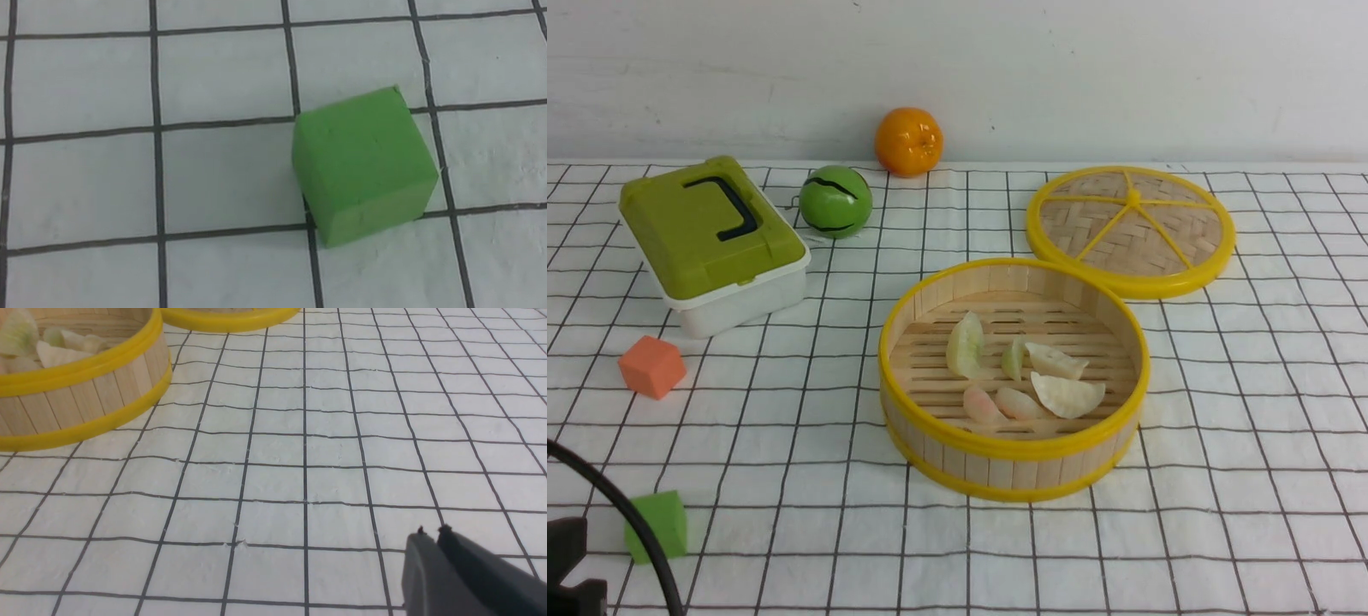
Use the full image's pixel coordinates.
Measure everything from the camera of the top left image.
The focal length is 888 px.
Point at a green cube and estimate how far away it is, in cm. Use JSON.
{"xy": [362, 165], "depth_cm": 27.0}
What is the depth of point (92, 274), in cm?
28.4
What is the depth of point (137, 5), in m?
0.334
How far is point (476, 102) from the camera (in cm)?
32.8
